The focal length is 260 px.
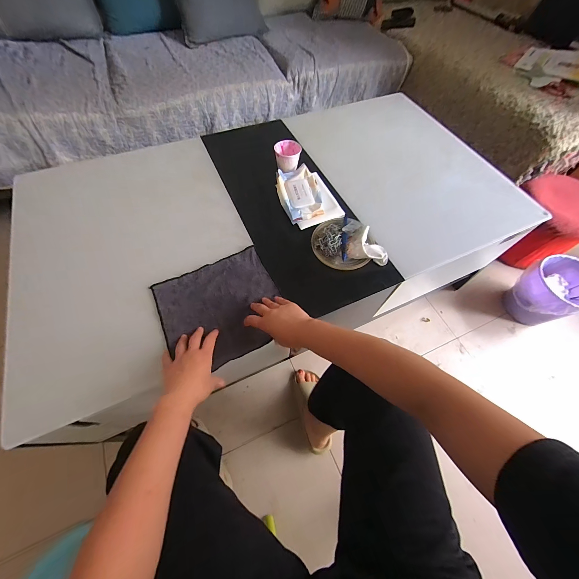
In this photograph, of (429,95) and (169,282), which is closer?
(169,282)

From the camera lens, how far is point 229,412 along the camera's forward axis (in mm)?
834

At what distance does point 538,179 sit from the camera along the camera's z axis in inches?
43.47

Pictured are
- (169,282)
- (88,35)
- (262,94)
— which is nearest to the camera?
(169,282)

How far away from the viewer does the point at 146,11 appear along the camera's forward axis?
118.4 cm

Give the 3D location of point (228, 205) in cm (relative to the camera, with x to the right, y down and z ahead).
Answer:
(-16.0, -21.9, 68.6)

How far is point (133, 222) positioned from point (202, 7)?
1231 millimetres

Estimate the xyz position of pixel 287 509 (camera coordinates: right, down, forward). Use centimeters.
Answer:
(-0.5, 59.7, 70.9)

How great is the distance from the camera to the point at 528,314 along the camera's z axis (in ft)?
2.99

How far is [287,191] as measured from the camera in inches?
27.27

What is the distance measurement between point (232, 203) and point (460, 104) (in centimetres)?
126.8

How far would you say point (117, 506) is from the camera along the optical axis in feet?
0.83

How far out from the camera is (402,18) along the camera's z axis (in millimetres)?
1562

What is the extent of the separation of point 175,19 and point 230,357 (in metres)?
1.58

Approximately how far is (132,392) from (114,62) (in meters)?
1.34

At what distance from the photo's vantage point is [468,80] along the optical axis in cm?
124.1

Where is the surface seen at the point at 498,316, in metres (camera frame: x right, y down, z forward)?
(0.823, 0.108, 1.031)

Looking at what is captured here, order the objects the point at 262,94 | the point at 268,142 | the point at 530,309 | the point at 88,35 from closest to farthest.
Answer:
the point at 268,142 < the point at 530,309 < the point at 262,94 < the point at 88,35

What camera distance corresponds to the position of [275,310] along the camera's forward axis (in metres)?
0.46

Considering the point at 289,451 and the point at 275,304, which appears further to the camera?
the point at 289,451

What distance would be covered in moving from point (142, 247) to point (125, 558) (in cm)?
55.8

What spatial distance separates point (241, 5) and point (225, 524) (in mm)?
1950

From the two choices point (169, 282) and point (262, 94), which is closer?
point (169, 282)
